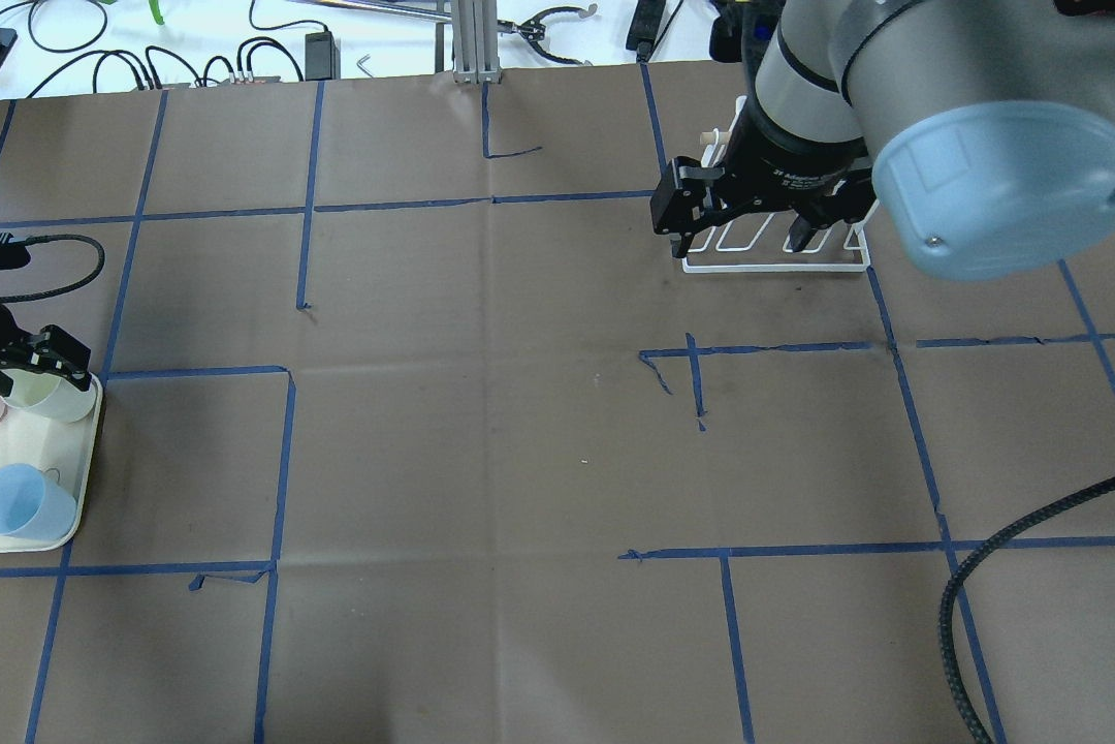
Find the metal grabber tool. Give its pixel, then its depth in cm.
(533, 29), 120.9 cm
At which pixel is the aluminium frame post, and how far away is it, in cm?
(476, 60), 103.2 cm
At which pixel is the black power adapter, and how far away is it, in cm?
(321, 50), 121.7 cm
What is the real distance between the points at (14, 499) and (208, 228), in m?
0.413
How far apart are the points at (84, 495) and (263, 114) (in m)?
0.595
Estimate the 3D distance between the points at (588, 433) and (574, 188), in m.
0.353
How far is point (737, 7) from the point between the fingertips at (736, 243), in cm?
18.0
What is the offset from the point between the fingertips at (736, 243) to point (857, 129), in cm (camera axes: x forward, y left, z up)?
-18.4, 0.1, 2.9
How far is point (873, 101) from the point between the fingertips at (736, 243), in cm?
28.4
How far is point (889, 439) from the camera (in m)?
0.820
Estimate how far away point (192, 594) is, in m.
0.792
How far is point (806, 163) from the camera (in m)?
0.421
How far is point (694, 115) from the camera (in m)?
1.028
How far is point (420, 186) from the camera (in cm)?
99.7
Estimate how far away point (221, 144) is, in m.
1.051
